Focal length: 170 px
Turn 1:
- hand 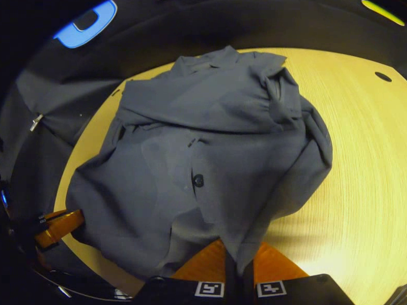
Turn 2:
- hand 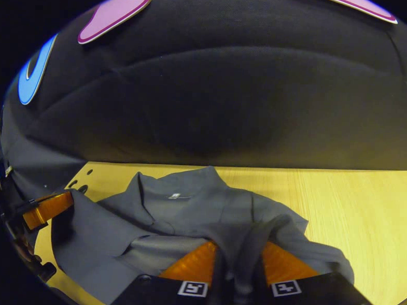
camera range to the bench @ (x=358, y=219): 5.9 in
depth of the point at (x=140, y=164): 16.0 in
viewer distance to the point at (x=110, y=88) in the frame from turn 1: 27.2 in
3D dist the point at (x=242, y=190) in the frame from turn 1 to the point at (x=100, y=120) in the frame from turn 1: 23.5 in
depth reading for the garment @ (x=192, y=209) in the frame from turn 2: 9.8 in
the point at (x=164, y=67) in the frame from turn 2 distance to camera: 6.8 in
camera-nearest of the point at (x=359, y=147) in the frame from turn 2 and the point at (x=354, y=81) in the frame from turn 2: The point at (x=354, y=81) in the frame from turn 2
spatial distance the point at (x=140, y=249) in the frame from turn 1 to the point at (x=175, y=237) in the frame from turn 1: 2.3 in
